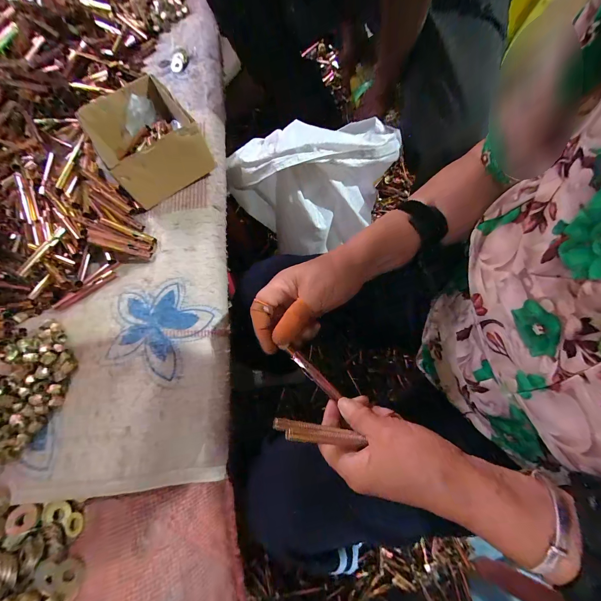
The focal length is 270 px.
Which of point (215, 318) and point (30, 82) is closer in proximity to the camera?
point (215, 318)

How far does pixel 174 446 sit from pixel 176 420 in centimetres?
2.4

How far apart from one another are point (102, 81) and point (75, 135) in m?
0.107

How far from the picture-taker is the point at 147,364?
0.300 metres

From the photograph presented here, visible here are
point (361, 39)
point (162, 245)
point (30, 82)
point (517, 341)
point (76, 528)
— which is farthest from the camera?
point (361, 39)

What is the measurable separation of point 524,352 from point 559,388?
0.029 metres

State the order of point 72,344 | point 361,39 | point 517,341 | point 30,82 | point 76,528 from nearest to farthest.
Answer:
1. point 517,341
2. point 76,528
3. point 72,344
4. point 30,82
5. point 361,39

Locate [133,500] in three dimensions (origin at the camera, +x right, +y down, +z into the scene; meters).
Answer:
(-0.154, 0.186, 0.251)

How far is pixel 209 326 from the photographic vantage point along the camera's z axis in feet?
1.100

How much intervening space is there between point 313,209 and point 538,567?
0.481 metres

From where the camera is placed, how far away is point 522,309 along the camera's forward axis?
203 mm

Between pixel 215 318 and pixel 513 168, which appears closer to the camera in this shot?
pixel 513 168

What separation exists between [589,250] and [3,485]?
530 millimetres

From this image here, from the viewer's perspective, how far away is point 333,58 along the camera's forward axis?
869mm

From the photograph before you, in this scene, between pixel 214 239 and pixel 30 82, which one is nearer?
pixel 214 239

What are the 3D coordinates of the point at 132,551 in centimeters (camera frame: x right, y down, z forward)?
(-14.6, 21.9, 23.6)

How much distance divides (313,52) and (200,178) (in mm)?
764

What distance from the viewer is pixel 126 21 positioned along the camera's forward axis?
0.595 meters

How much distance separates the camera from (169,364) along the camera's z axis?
0.993 ft

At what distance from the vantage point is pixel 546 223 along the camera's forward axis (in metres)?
0.195

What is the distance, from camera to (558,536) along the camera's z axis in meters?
0.162

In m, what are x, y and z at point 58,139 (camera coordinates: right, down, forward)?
(-0.442, -0.294, 0.495)

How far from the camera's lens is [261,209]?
598 millimetres
